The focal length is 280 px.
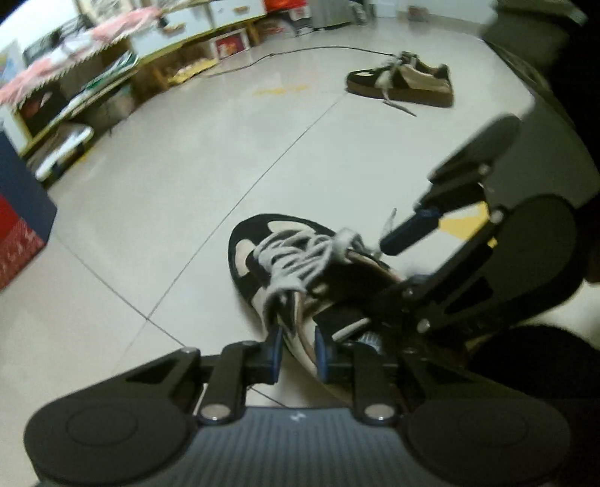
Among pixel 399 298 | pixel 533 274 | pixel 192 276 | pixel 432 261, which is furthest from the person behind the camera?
pixel 192 276

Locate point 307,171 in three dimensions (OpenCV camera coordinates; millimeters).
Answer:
(14, -130, 378)

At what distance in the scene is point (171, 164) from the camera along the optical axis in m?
0.486

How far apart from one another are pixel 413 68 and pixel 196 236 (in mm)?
506

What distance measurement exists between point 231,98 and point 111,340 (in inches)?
27.24

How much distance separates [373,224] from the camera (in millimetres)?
298

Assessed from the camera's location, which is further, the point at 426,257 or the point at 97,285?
the point at 97,285

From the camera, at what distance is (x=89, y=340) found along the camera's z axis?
0.270m

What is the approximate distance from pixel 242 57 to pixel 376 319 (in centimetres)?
154.7

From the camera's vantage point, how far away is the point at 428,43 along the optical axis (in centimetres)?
96.0

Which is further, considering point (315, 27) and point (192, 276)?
point (315, 27)

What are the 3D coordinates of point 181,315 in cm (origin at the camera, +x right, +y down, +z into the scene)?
(-12.0, 5.4, 26.9)

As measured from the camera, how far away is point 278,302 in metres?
0.160

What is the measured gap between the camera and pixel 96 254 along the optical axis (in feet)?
1.211

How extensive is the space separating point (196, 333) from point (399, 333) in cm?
19.0

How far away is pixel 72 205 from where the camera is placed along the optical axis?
517 mm

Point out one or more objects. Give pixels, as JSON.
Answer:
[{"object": "black cable", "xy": [285, 52]}, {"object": "black-and-cream shoe", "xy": [262, 239]}]

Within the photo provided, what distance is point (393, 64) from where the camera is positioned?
447 mm
